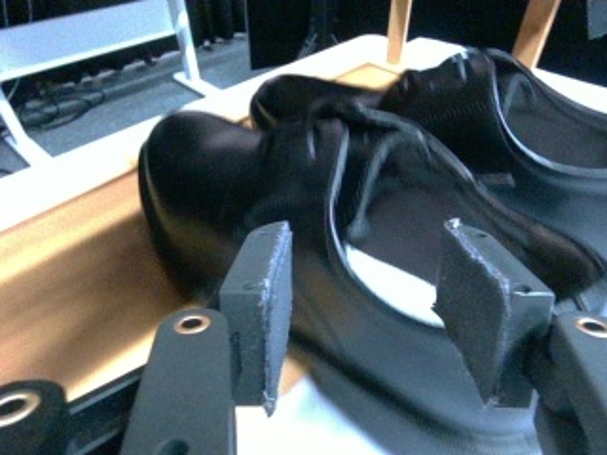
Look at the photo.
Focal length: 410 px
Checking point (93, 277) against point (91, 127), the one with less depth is point (93, 277).
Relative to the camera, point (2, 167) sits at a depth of 65 inches.
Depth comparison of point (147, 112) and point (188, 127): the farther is point (147, 112).
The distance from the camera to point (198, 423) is 2 inches.
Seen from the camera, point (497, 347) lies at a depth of 3 inches.
